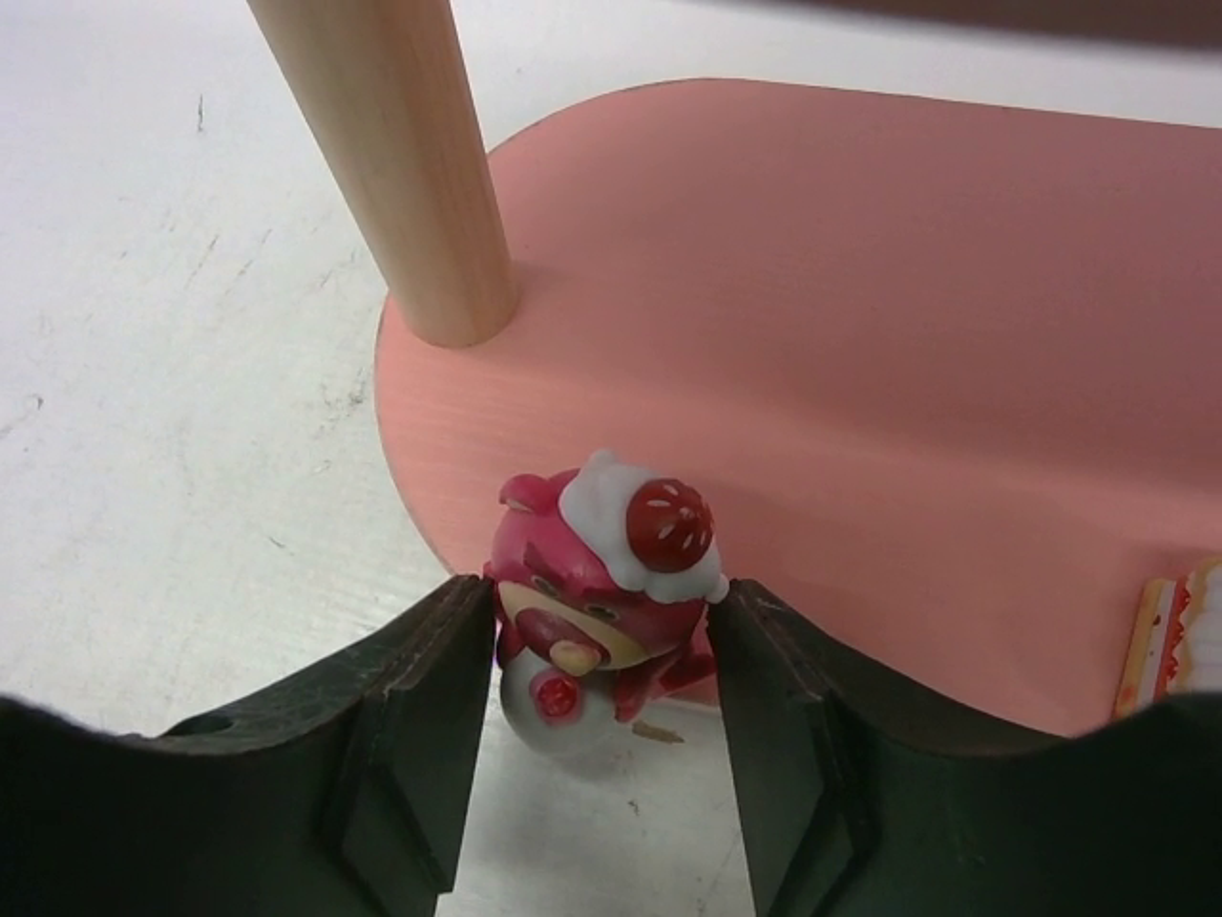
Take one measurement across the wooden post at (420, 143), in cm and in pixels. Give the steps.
True size ≈ 2.9 cm
Edge pixels: (339, 184), (474, 117)
Apparent size = √((474 − 339)² + (184 − 117)²) = 151 px
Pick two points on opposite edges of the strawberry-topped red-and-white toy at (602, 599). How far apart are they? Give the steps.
True size ≈ 3.8 cm
Edge pixels: (498, 612), (725, 584)
Apparent size = √((725 − 498)² + (612 − 584)²) = 229 px
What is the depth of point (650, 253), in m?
0.20
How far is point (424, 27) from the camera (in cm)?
11.6
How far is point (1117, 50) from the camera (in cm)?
26.1
